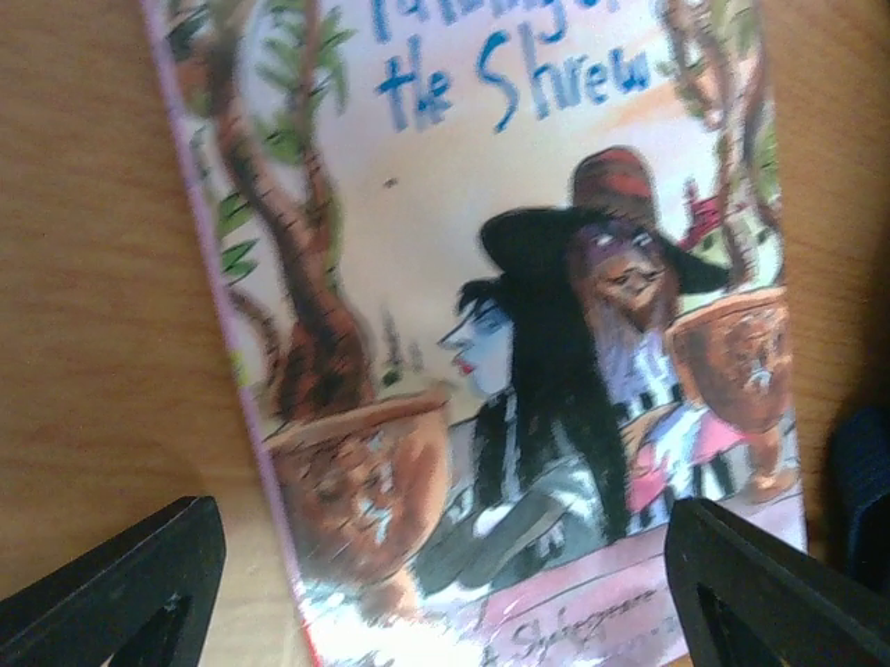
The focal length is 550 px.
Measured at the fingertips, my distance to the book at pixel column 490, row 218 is 0.06 meters.
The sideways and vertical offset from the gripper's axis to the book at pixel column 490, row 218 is 0.01 meters right and 0.05 meters up.
